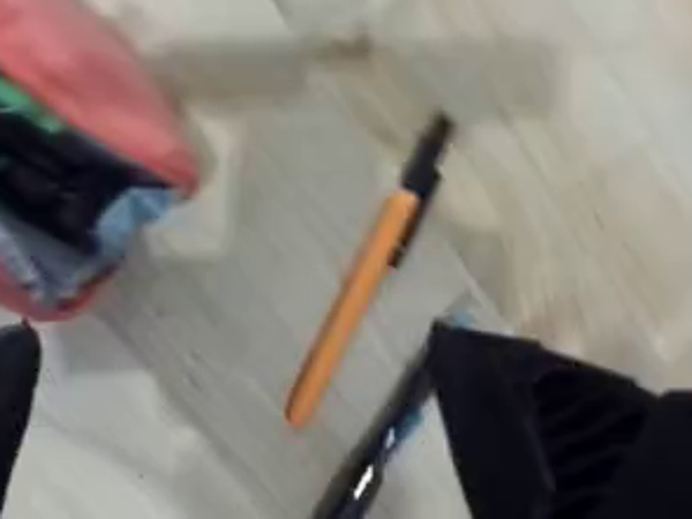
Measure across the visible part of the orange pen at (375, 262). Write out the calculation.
True size ≈ 14.1 cm
Opposite edges: (288, 420), (452, 124)
Size in the image = sqrt((452 - 288)^2 + (420 - 124)^2) = 338 px
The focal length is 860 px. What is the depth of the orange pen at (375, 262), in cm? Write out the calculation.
Depth = focal length * true size / size in the image = 860 * 14.1 / 338 = 35.9 cm
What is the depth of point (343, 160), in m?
0.352
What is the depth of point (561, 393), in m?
0.148
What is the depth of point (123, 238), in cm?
31.3
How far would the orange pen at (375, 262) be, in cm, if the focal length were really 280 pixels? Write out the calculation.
Depth = focal length * true size / size in the image = 280 * 14.1 / 338 = 11.7 cm
